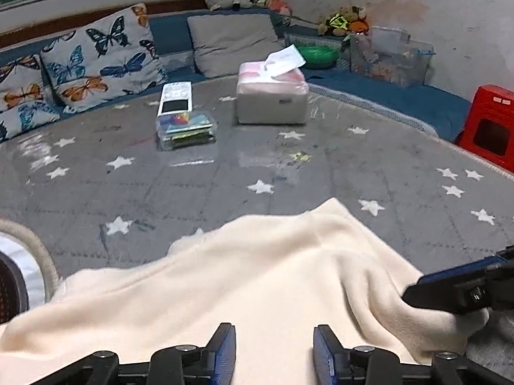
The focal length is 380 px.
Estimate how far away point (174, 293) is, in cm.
19.8
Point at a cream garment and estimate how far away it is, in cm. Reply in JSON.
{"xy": [279, 277], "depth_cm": 21.0}
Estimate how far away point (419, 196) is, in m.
0.329
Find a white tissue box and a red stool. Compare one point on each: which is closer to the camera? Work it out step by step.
White tissue box: at (265, 100), depth ≈ 43.3 cm
Red stool: at (499, 123), depth ≈ 144.5 cm
Compare the depths: 43.3 < 144.5
Closer to the camera: white tissue box
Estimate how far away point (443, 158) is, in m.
0.403
